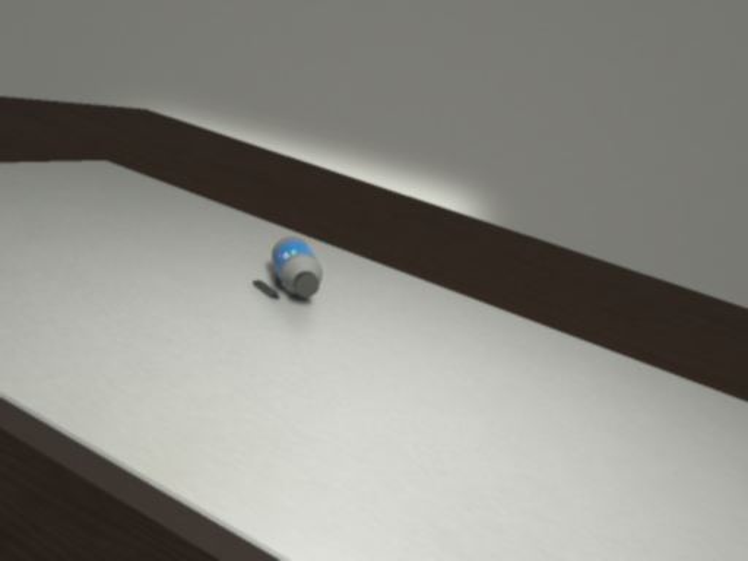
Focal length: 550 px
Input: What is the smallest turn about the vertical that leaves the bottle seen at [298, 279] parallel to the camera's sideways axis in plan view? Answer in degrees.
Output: 71 deg
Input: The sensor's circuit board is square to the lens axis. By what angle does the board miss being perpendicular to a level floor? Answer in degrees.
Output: 19 deg
